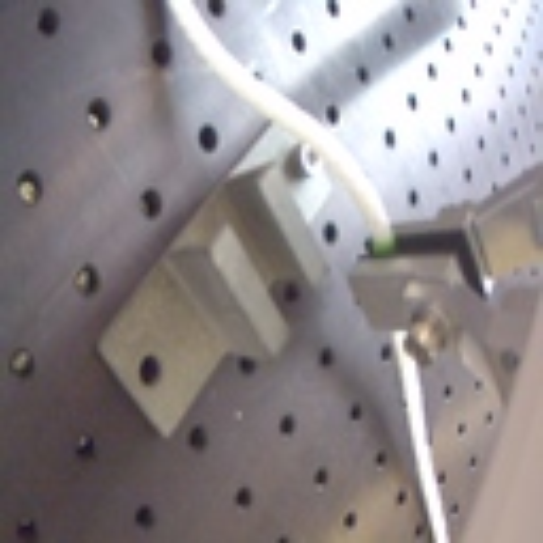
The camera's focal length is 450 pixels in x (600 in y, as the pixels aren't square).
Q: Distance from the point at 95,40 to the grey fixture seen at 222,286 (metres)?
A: around 0.064 m
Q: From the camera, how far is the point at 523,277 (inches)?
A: around 10.4 in
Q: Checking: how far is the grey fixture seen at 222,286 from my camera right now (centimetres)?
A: around 11.2 cm
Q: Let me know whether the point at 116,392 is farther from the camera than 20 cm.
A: no
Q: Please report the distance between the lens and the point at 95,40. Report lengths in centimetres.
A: around 11.3 cm
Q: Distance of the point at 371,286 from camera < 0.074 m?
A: no
